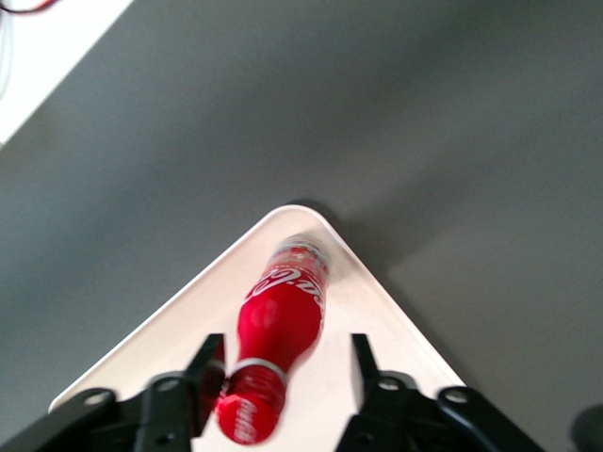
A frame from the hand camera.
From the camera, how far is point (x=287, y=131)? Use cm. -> 29.5 cm.
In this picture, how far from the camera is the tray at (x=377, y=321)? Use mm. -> 313 mm.
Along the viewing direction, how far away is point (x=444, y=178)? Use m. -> 0.288 m.
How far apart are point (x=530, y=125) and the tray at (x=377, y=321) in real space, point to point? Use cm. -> 19.7 cm.
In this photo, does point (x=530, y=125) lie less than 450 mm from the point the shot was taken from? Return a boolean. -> True
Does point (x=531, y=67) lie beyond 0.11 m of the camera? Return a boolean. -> True
